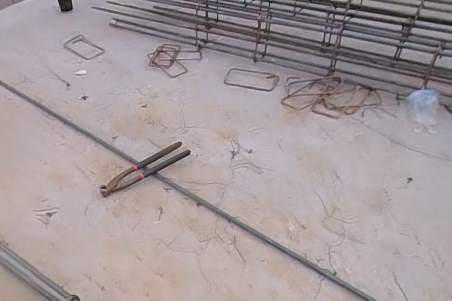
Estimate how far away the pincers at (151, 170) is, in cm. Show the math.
Opposite edges: (102, 195), (188, 149)
Actual size ~ 22.3 cm
Apparent size = sqrt((188 - 102)**2 + (195 - 149)**2) = 98 px
Focal length ~ 370 px
Distance = focal length * actual size / apparent size = 370 * 22.3 / 98 = 84.2 cm
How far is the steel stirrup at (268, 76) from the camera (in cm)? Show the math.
Opposite edges: (225, 75), (277, 83)
Actual size ~ 16.0 cm
Apparent size = sqrt((277 - 225)**2 + (83 - 75)**2) = 53 px
Distance = focal length * actual size / apparent size = 370 * 16.0 / 53 = 111.7 cm
